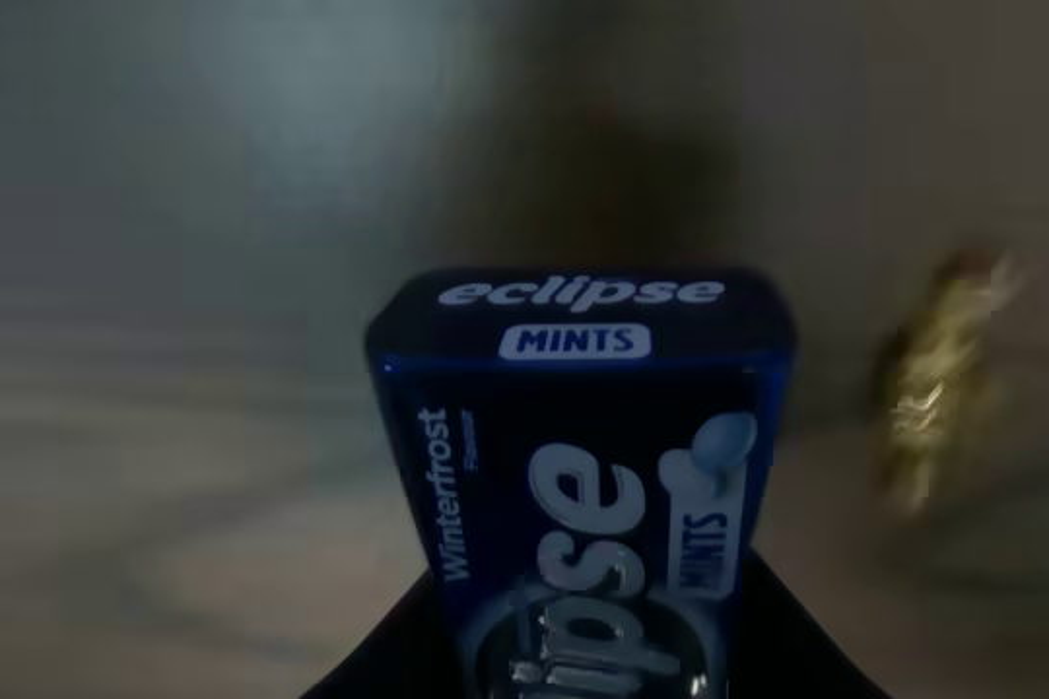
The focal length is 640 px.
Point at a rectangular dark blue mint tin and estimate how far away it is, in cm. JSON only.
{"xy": [579, 468], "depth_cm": 5.7}
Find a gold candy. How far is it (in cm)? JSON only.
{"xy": [945, 379], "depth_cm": 13.8}
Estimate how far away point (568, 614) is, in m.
0.065
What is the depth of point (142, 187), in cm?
11.0
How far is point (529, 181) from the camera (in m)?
0.116
